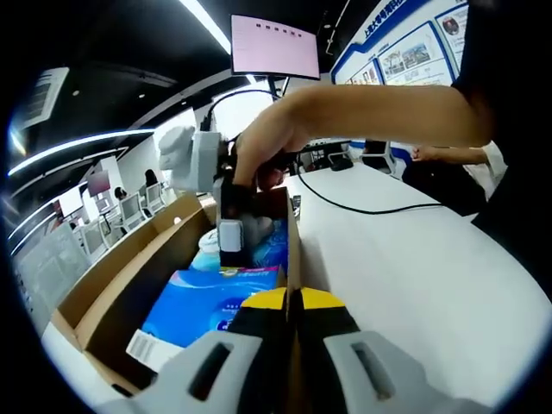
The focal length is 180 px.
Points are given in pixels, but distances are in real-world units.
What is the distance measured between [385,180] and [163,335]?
0.58 metres

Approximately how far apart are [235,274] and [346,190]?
395mm

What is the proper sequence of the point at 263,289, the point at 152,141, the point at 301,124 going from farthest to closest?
1. the point at 152,141
2. the point at 301,124
3. the point at 263,289

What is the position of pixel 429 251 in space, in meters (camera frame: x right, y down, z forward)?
(0.198, 0.058, 0.190)

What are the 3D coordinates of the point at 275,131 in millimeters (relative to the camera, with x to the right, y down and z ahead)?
(-10, -72, 156)

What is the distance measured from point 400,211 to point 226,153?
31.7 cm

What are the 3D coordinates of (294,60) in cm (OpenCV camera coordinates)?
(4.6, -85.8, 78.8)

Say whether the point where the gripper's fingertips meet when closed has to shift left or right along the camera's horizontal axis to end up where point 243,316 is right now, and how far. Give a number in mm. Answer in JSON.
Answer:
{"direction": "left", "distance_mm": 19}

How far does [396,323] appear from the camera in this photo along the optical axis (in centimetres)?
12.5

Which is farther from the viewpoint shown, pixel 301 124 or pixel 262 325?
pixel 301 124

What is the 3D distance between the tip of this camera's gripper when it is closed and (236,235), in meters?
0.07

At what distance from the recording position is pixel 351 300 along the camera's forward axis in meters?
0.17

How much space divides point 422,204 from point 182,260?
432mm

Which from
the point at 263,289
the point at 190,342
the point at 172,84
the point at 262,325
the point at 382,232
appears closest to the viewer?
the point at 262,325

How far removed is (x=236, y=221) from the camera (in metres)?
0.17

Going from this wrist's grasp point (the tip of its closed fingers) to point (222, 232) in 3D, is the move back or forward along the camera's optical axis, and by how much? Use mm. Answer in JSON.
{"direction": "forward", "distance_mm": 46}

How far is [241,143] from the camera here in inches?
6.52

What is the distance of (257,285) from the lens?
0.472 ft

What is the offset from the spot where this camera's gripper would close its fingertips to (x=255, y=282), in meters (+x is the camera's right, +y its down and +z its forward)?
(-0.024, 0.013, 0.024)

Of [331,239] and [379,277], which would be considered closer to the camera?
[379,277]

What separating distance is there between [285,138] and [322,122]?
0.127 ft

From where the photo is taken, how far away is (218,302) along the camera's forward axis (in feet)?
0.43

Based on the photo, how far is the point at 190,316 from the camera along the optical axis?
11.8 centimetres

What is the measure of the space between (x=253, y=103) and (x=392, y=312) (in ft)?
13.83

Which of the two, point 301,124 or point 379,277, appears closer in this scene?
point 301,124

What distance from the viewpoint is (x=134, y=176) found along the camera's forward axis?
12.121 feet

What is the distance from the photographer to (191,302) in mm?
134
